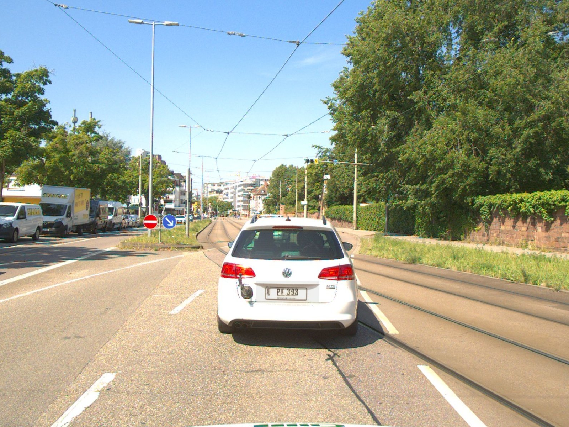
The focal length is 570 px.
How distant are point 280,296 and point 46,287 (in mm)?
6640

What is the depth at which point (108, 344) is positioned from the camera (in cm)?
653

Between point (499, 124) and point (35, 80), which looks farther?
point (35, 80)

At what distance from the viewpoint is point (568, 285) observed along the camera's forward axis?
12.2 meters

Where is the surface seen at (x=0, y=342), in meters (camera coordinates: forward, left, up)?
(6.45, 3.22, -1.40)

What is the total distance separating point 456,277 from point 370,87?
2614 centimetres

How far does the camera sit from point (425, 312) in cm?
890

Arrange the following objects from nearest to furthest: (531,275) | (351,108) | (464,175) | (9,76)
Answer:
1. (531,275)
2. (464,175)
3. (9,76)
4. (351,108)

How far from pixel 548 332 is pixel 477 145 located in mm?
26847

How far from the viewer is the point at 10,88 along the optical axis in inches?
1286

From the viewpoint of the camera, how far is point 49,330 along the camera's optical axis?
719 centimetres

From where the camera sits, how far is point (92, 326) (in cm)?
751

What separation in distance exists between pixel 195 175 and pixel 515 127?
59.7 ft

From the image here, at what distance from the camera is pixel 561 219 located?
82.0ft

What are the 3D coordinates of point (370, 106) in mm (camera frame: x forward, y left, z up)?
(40211, -5965, 7125)

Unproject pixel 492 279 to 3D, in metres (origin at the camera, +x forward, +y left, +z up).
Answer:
(13.64, -4.87, -1.49)

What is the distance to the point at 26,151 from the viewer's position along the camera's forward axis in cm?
3254

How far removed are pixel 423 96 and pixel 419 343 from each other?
32.4m

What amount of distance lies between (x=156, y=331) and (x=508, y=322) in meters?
4.88

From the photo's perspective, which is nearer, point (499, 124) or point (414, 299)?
point (414, 299)

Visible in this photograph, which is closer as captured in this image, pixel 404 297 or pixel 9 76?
pixel 404 297

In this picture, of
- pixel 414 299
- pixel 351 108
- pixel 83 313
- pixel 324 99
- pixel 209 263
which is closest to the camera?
pixel 83 313

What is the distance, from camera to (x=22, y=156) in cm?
3349
